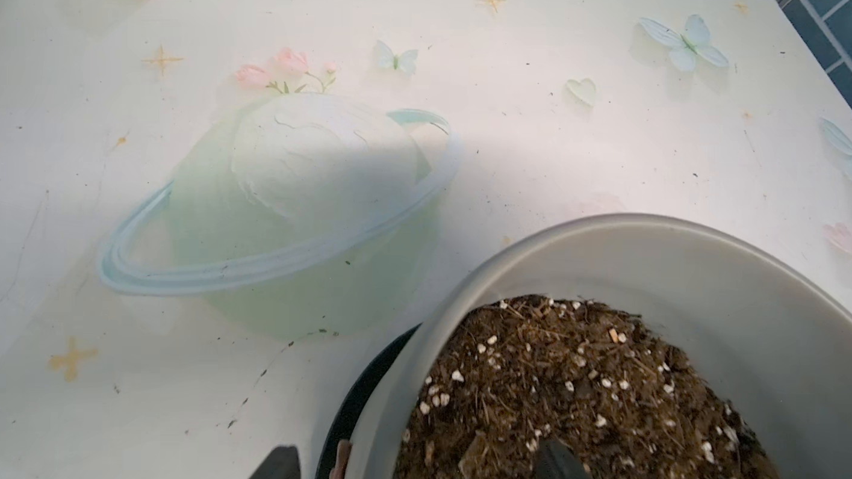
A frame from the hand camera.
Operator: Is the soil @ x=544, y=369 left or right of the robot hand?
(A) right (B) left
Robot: (A) right
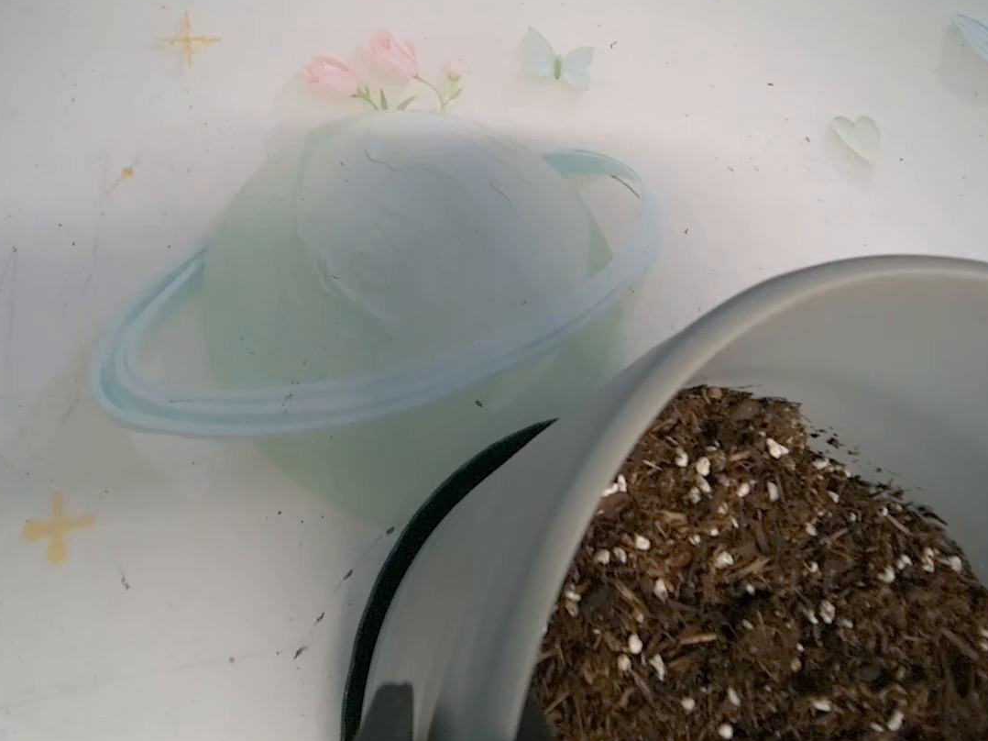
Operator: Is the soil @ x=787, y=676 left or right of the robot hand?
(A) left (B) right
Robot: (B) right
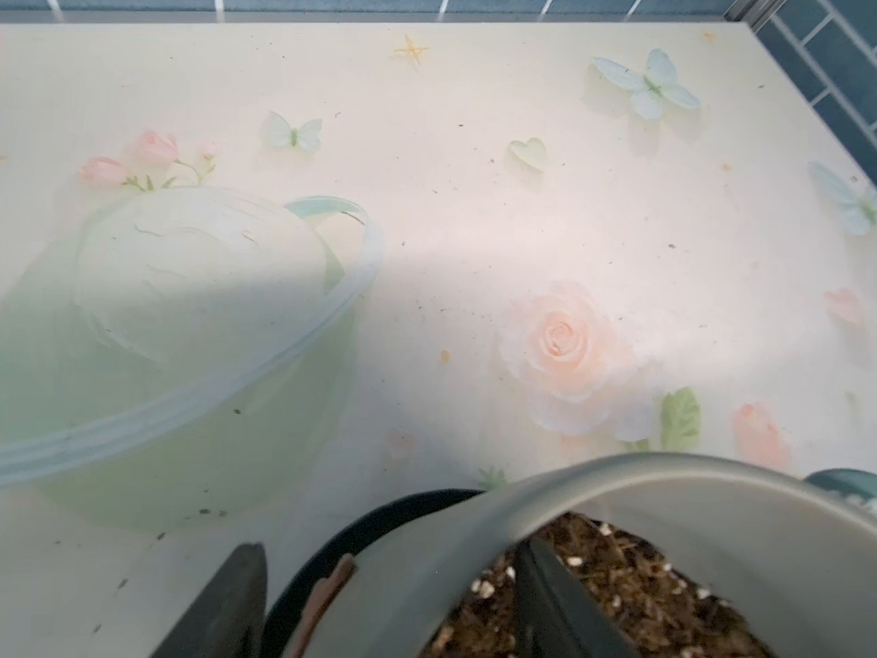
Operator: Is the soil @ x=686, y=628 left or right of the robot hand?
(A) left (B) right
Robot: (B) right
